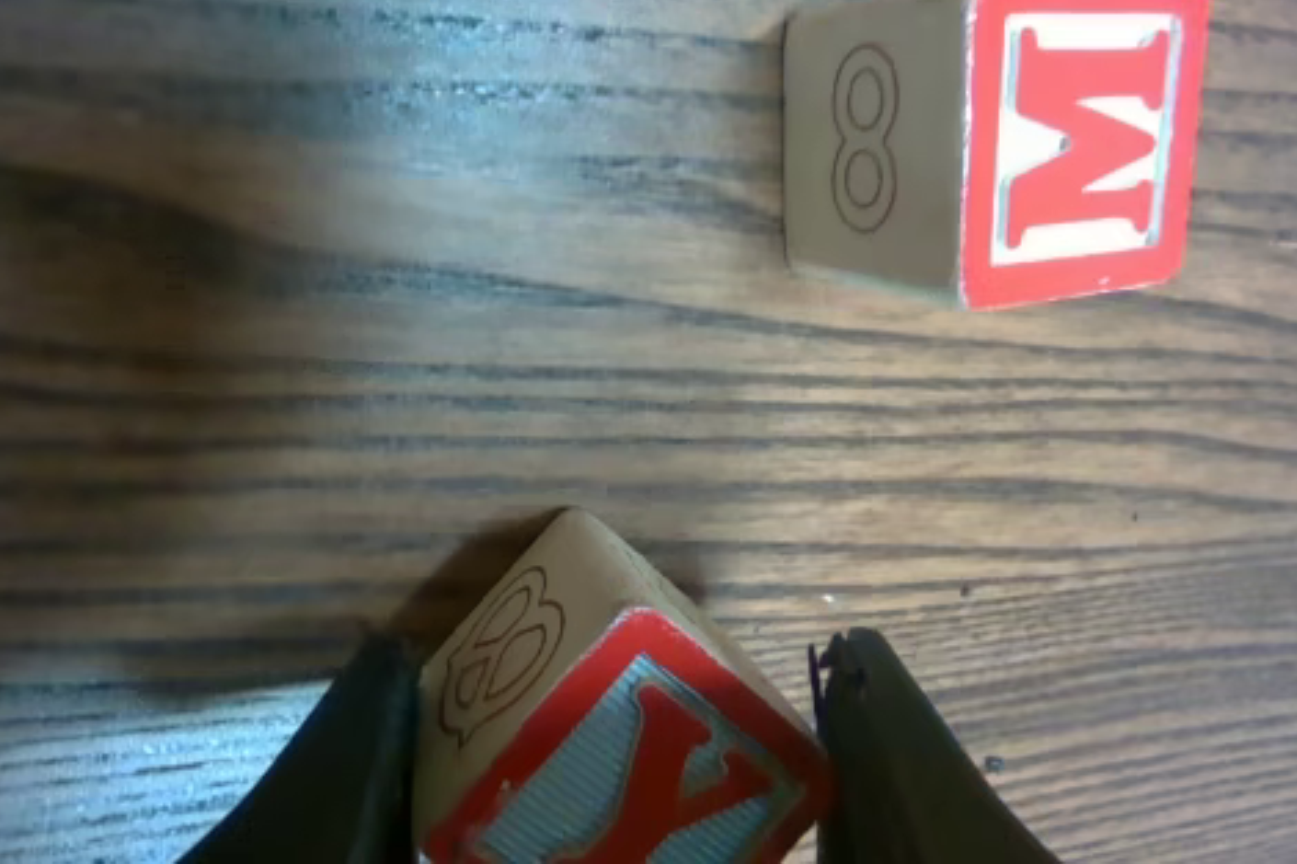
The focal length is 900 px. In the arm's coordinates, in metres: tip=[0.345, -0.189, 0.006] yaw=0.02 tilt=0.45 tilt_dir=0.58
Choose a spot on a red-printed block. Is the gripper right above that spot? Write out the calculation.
Red-printed block: pixel (989, 95)
Going straight down, the gripper lands at: (601, 686)
Offset right in the image: about 0.031 m
Offset up in the image: about 0.060 m
Image right, in the arm's axes = (cos(yaw), sin(yaw)) = (cos(0.02), sin(0.02)) = (1.000, 0.020)
Image up, in the arm's axes = (-sin(yaw), cos(yaw)) = (-0.020, 1.000)
Move = offset right * image right + offset up * image up = 0.031 * (1.000, 0.020) + 0.060 * (-0.020, 1.000) = (0.030, 0.061) m
Goal = tip + move = (0.345, -0.189) + (0.030, 0.061) = (0.375, -0.128) m
Length of the move = sqrt(0.030^2 + 0.061^2) = 0.068 m
Lined up (within 0.02 m)? 0.068 >= 0.02, so no
